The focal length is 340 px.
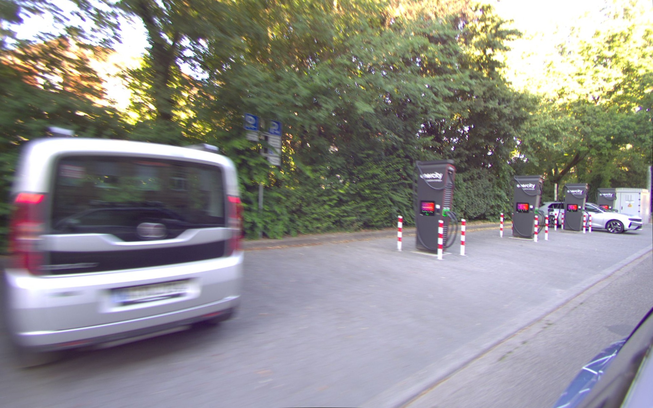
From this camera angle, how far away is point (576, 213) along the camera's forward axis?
16983 mm

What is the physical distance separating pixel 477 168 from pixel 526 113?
3.25 m

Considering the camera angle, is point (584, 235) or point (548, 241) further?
point (584, 235)

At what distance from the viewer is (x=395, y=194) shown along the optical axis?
483 inches

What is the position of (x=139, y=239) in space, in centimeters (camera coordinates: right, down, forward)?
(-148, 31, 273)

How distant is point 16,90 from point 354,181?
29.3 ft

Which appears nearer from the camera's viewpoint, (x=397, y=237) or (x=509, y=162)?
(x=397, y=237)

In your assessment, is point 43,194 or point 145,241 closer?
point 43,194

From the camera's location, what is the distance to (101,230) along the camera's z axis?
258 cm

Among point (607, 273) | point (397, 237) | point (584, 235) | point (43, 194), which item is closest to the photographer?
point (43, 194)

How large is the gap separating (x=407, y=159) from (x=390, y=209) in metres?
2.46

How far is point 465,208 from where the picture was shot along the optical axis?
1701cm

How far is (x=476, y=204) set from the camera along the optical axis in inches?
689

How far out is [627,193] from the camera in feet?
77.4

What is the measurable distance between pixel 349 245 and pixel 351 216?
221 centimetres

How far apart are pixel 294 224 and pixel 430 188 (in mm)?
4143

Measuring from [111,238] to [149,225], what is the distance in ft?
0.94

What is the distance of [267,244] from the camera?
8.68 m

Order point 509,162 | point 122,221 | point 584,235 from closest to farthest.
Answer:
1. point 122,221
2. point 584,235
3. point 509,162

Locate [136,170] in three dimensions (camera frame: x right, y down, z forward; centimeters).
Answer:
(-155, -24, 283)

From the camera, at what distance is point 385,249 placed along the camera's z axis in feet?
28.9

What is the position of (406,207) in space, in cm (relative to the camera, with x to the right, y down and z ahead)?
(334, 29, 1341)

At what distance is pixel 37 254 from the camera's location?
7.88ft
